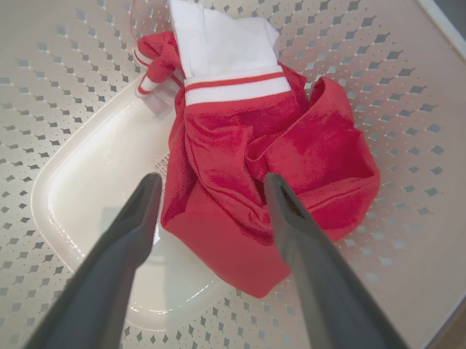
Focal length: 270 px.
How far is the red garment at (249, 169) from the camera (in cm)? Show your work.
Real size ≈ 14.0 cm
Edges: (169, 230), (346, 98)
Apparent size = √((346 − 169)² + (230 − 98)²) = 221 px
Distance = focal length × real size ÷ apparent size = 270 × 14.0 ÷ 221 = 17.1 cm
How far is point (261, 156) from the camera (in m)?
0.157
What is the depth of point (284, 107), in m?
0.168
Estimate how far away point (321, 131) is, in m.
0.170
